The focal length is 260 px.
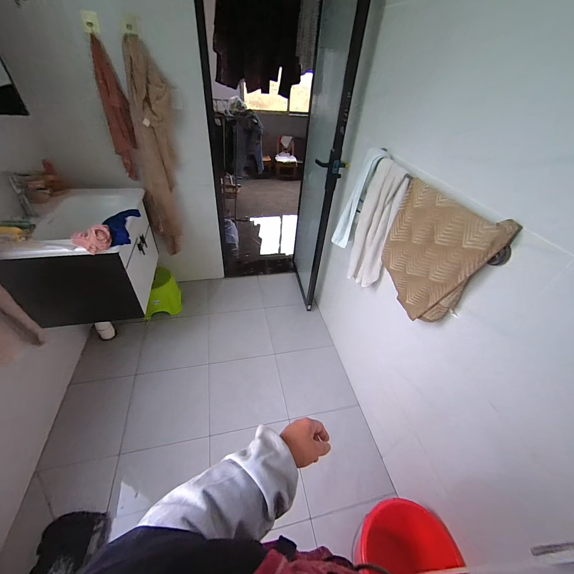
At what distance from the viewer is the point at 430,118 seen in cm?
88.7

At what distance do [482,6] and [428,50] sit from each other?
0.162 metres

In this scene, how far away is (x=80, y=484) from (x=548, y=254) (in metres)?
1.769

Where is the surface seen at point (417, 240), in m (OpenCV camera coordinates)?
(0.386, -0.138, 0.771)

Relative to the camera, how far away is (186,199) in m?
1.657

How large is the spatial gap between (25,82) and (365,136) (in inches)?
56.07

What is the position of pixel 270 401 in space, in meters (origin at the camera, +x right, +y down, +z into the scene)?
(-0.087, 0.619, 1.416)

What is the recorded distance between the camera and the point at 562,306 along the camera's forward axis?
1.707 ft

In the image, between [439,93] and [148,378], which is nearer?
[439,93]

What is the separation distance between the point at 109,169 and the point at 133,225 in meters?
0.436

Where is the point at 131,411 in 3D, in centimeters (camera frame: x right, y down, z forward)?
(-79.7, 63.9, 134.0)

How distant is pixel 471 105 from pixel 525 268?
1.767ft

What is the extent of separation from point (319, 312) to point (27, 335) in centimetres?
150.2

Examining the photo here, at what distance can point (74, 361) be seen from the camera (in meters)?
1.458

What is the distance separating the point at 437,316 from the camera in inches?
29.15

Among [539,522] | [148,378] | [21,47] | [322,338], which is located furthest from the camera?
[322,338]

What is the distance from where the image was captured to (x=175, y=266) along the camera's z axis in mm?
1825

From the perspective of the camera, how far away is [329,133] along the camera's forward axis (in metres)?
1.157

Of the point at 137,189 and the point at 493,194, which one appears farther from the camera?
the point at 137,189

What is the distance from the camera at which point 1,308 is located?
3.208 ft

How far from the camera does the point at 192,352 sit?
1.586 meters

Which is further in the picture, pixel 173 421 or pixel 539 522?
pixel 173 421

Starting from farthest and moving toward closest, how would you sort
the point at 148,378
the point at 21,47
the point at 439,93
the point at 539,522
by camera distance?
1. the point at 148,378
2. the point at 21,47
3. the point at 439,93
4. the point at 539,522
